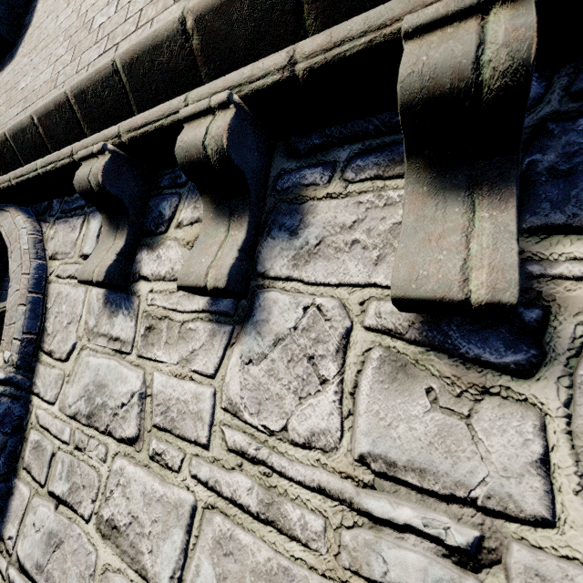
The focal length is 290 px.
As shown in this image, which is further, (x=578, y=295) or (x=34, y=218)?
(x=34, y=218)

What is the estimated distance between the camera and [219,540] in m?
1.18

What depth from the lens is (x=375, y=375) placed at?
1.02 m

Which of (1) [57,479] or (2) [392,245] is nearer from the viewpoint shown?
(2) [392,245]

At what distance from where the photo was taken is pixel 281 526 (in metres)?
1.07

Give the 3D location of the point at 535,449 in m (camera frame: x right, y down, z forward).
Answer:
(0.65, 0.42, 0.78)

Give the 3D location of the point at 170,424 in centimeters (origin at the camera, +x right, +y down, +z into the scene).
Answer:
(-60, 66, 145)

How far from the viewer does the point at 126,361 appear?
5.69ft

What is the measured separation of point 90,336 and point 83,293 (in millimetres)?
383

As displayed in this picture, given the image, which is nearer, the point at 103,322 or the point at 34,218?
the point at 103,322

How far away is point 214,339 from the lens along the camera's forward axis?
142 cm

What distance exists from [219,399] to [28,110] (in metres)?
3.18

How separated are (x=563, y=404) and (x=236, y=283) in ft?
3.78

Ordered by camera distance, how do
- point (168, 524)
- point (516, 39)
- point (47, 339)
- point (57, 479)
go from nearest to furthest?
point (516, 39) → point (168, 524) → point (57, 479) → point (47, 339)

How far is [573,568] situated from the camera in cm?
70

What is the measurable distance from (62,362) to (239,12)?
2.38 metres

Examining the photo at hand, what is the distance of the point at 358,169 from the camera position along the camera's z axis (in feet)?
4.03

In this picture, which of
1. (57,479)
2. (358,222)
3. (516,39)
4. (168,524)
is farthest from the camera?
(57,479)

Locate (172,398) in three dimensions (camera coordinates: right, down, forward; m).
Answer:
(-0.60, 0.54, 1.48)

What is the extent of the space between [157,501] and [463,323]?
1551 mm

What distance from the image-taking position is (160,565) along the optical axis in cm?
129

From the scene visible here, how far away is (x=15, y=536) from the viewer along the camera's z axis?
6.27ft

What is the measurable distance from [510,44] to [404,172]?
1.47 feet
